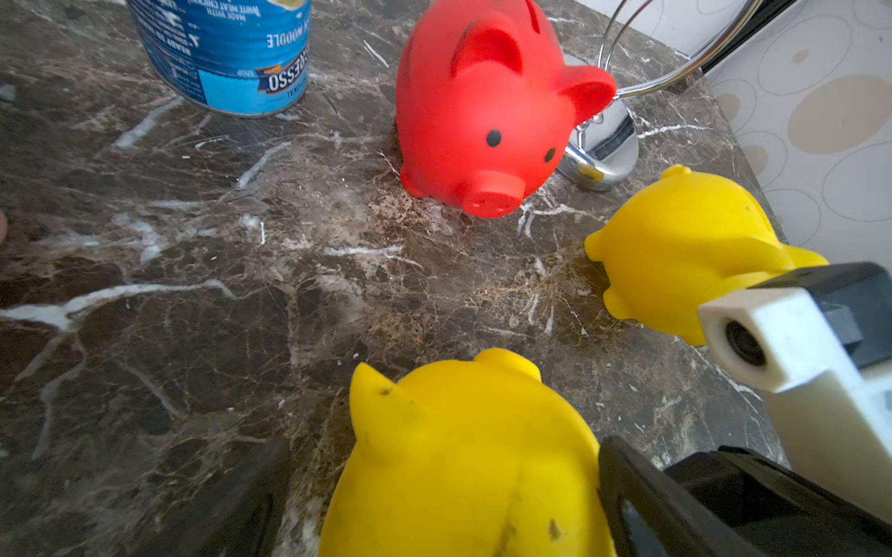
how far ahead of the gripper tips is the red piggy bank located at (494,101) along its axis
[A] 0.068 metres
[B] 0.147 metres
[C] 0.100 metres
C
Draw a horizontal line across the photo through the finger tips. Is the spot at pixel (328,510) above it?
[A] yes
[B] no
B
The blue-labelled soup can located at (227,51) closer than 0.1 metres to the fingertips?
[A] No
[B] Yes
A
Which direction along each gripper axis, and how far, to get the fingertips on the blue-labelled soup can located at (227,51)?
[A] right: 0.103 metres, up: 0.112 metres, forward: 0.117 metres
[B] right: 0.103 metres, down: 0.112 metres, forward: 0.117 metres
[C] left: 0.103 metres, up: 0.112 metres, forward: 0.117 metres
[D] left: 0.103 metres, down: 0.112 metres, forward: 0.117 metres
C
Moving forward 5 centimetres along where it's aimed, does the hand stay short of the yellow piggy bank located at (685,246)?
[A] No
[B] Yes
B
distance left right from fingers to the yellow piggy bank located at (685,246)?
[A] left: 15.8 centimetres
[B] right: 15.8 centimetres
B
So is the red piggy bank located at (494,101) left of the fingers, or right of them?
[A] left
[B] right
B
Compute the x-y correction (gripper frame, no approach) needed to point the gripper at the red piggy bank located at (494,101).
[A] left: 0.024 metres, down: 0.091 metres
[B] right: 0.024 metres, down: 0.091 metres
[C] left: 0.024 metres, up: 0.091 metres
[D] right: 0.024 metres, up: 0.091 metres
D
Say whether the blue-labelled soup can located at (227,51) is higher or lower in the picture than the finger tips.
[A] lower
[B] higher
B
